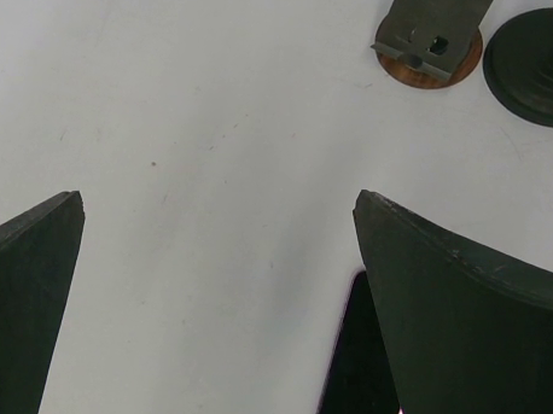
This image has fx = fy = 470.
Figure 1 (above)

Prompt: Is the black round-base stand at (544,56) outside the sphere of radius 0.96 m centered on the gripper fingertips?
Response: No.

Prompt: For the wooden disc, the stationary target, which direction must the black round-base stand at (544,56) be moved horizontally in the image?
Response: Left.

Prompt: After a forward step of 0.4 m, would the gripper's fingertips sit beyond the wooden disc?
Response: Yes.

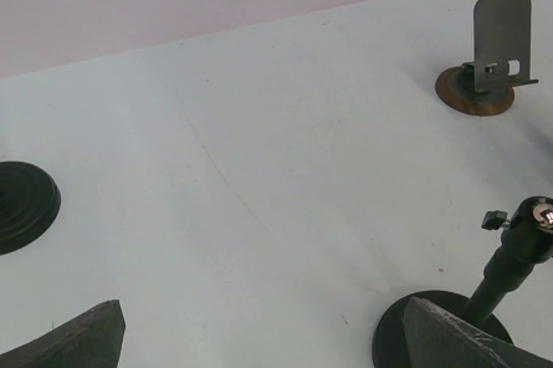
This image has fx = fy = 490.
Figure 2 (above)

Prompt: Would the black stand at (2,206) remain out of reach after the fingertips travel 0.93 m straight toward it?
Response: No.

